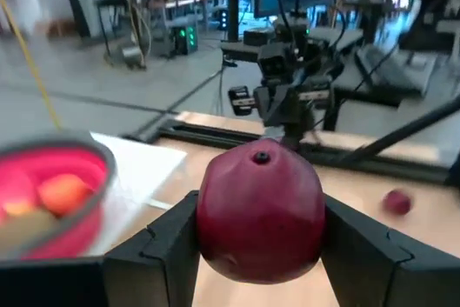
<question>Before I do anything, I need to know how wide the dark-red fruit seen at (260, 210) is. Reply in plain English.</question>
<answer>I'd say 0.040 metres.</answer>
